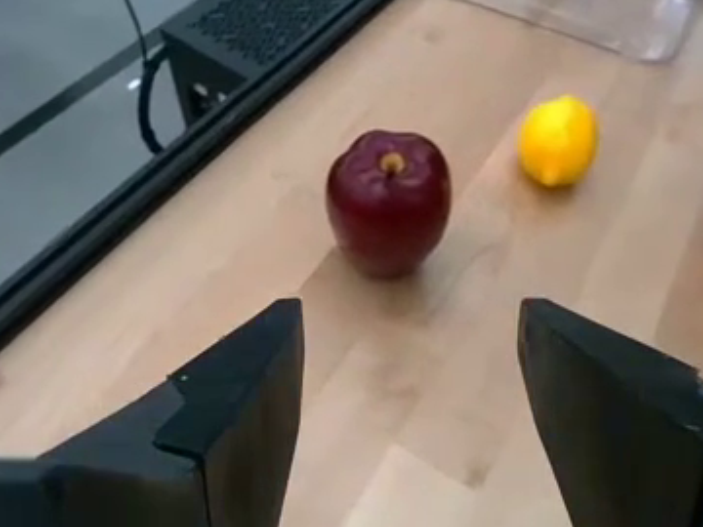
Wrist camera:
Is the lemon @ (559, 123) closer to the image's right edge than to its left edge? Format: JSON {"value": "yes"}
To approach the lemon @ (559, 123) from its side facing away from the gripper, should you come in from the left or right, in the camera's view? Format: JSON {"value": "right"}
